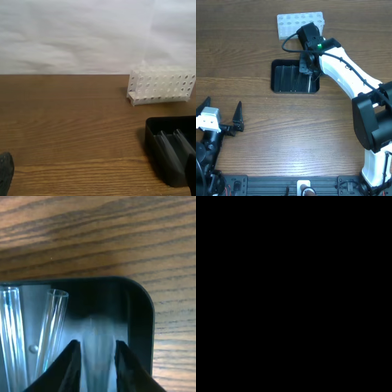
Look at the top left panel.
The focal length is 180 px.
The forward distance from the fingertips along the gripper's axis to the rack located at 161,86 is 37.5 centimetres.
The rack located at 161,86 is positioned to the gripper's right.
